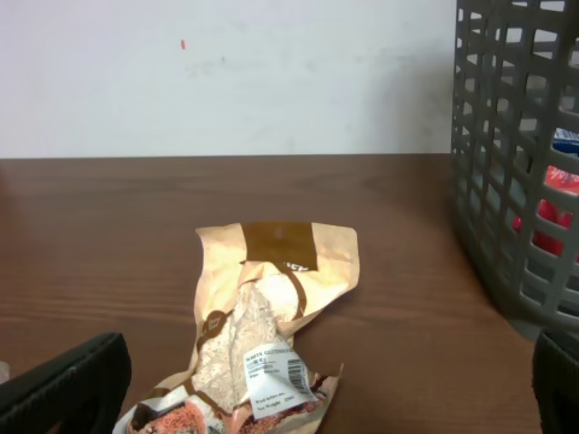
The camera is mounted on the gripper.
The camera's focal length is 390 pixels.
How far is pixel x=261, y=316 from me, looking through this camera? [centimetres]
27.8
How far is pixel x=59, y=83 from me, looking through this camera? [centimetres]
60.8
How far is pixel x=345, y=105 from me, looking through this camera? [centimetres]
57.7
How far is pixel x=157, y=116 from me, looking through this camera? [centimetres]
61.9
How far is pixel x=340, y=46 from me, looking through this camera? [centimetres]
53.5
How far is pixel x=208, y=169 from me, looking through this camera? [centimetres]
59.8
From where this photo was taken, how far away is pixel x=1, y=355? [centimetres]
31.8
